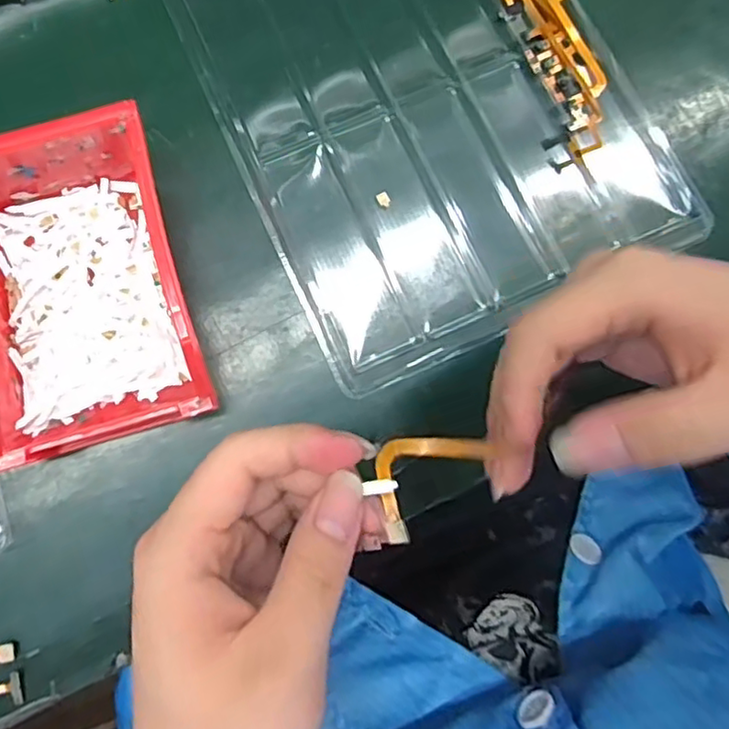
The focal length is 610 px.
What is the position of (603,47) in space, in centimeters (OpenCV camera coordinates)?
(13.7, -18.6, 35.1)

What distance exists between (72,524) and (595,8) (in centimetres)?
40.0

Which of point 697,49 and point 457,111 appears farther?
point 697,49

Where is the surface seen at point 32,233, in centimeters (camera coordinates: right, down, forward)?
(-17.6, -6.8, 29.2)

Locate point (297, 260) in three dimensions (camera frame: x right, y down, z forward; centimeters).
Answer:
(-3.7, -5.7, 32.1)

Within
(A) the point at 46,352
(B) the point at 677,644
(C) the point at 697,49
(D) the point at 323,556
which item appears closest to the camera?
(D) the point at 323,556

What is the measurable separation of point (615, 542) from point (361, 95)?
34.2 cm

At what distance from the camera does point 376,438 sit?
1.073 feet

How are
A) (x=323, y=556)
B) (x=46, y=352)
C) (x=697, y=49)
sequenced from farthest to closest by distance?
(x=697, y=49) → (x=46, y=352) → (x=323, y=556)

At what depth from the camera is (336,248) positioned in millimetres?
326

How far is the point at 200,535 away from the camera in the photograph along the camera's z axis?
0.198m

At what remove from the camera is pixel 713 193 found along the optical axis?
370 millimetres

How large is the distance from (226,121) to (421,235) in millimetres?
126

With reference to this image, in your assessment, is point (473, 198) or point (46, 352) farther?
point (473, 198)

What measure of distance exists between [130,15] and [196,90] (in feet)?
0.214

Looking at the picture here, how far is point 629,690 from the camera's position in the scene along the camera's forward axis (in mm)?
318

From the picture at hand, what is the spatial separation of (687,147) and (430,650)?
33.3 cm

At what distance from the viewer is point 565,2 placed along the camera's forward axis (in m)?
0.348

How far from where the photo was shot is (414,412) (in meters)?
0.330

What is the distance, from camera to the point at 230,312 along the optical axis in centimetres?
31.6

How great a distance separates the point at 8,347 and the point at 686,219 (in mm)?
365

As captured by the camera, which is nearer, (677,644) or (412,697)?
(677,644)

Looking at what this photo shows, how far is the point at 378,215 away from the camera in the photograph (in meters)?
0.331
